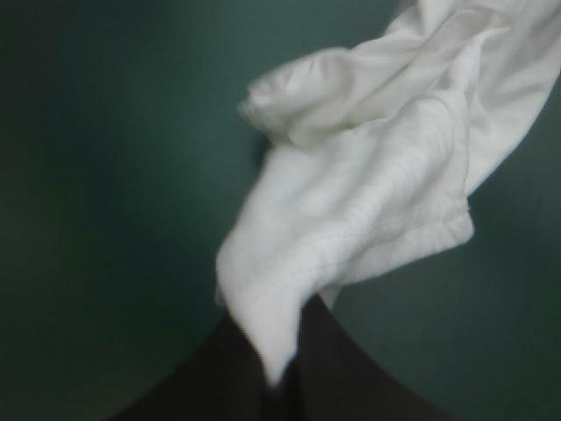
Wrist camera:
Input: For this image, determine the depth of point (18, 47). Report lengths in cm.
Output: About 40.2 cm.
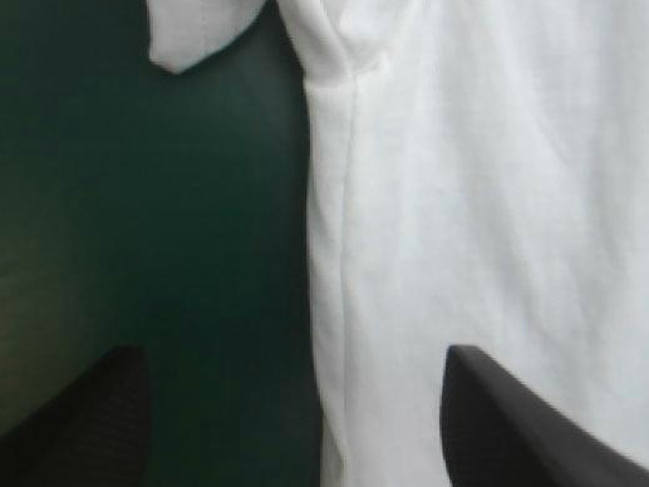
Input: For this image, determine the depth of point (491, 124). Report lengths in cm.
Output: About 16.1 cm.
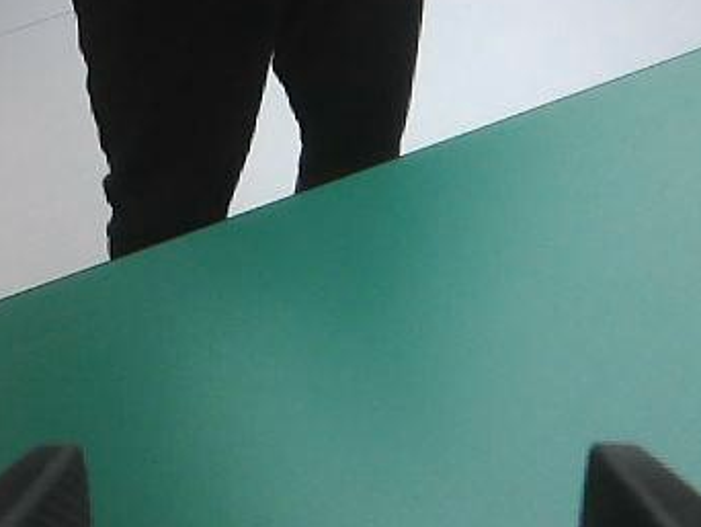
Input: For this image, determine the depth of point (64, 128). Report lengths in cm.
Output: About 219.2 cm.
